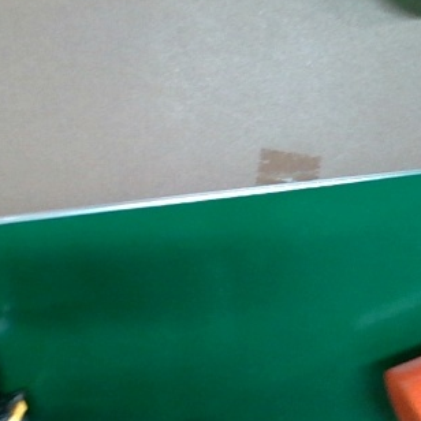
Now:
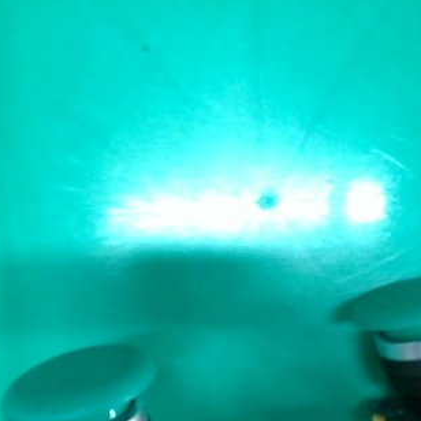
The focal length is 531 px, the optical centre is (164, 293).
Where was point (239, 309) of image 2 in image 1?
out of view
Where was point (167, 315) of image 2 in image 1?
out of view
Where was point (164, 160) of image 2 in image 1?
out of view
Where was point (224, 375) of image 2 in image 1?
out of view
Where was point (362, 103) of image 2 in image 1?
out of view
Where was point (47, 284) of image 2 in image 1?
out of view
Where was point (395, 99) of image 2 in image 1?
out of view
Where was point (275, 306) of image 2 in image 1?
out of view
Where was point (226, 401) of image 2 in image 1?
out of view
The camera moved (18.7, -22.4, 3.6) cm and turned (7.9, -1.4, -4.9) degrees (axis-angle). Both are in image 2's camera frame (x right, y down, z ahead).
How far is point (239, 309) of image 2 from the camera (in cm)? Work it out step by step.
Match in image 1: out of view, so can't triangulate
Depth by eye ~ 19.3 cm
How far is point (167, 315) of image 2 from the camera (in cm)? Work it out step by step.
Match in image 1: out of view, so can't triangulate
Depth by eye ~ 19.6 cm
